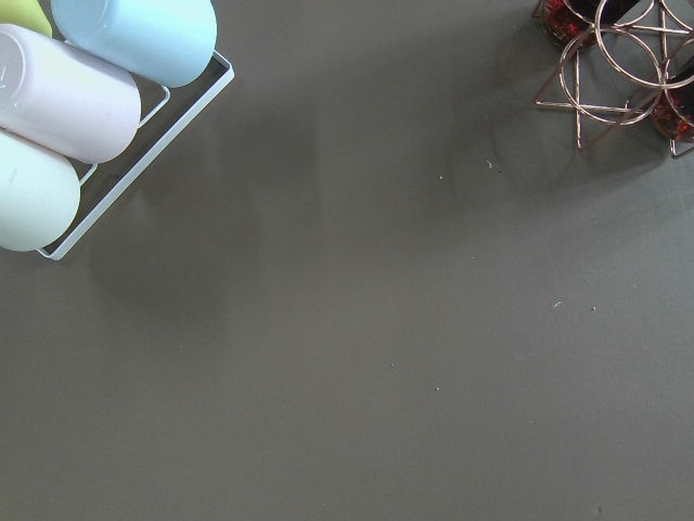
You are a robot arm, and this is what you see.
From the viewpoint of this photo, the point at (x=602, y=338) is 43.5 centimeters away.
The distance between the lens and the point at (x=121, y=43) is 31.9 centimeters.
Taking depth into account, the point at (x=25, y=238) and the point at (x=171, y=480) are 21.4 centimeters apart.
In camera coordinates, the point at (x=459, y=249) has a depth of 44.3 centimeters.
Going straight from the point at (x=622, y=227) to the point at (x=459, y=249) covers 15.1 centimeters.
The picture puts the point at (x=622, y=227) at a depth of 45.2 centimeters.
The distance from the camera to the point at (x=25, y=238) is 33.4 centimeters.
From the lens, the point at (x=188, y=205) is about 44.0 centimeters away.
